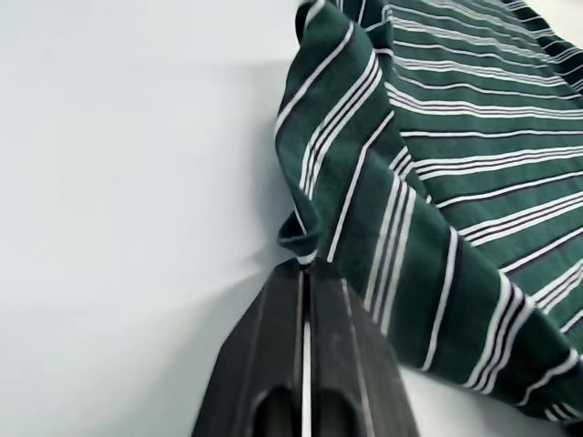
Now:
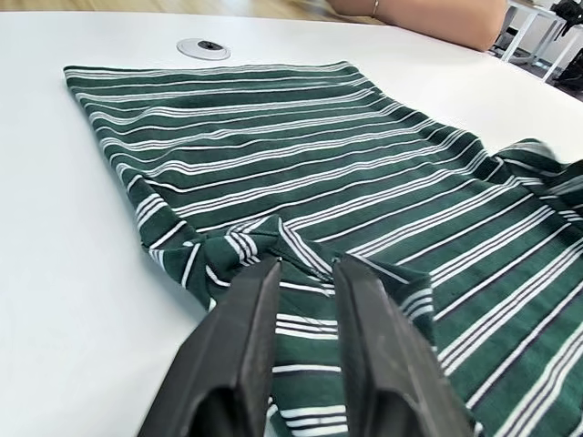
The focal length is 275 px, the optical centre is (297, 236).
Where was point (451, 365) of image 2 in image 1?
[548, 214]
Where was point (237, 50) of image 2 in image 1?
out of view
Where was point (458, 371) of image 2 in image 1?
[552, 220]
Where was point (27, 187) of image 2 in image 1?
out of view
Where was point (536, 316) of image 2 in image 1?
out of view
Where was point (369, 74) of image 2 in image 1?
out of view
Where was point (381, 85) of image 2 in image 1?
out of view
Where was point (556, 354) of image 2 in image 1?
out of view
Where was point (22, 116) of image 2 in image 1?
out of view
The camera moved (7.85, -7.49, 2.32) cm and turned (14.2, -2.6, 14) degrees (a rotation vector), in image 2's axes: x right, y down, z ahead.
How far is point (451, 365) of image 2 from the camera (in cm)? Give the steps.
Match in image 1: (548, 214)
Lens distortion: small
Without the rotation = (548, 214) rotated by (-14.2, 2.6, -14) degrees = (562, 219)
Shift in y = 219 - 365 = -146 px
Pixels from centre = 219 - 236 = -17 px
Depth = (focal length · move down - pixels from centre · move ahead) / shift = (275 · (-7.49) - (-17) · 2.32) / (-146) = (-2059.75 - (-39.44)) / (-146) = -2020.31 / (-146) = 13.8 cm
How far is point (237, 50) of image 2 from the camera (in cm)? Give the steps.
Match in image 1: out of view, so can't triangulate
Estimated depth ≈ 33.3 cm
